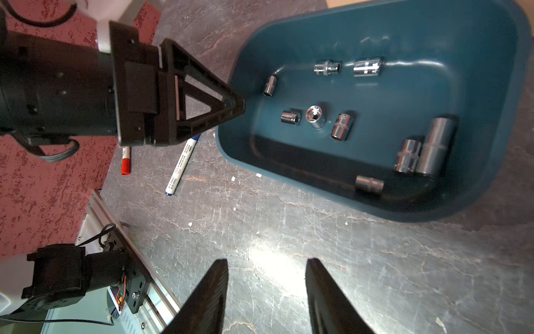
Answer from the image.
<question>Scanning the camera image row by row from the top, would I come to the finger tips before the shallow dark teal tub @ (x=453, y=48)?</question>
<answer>No.</answer>
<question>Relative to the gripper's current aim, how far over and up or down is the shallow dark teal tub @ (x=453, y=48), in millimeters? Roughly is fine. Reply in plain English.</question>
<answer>Needs 163 mm right and 99 mm up to point at the shallow dark teal tub.</answer>
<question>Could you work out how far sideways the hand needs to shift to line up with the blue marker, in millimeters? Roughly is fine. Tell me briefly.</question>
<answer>187 mm left to line up with the blue marker.</answer>
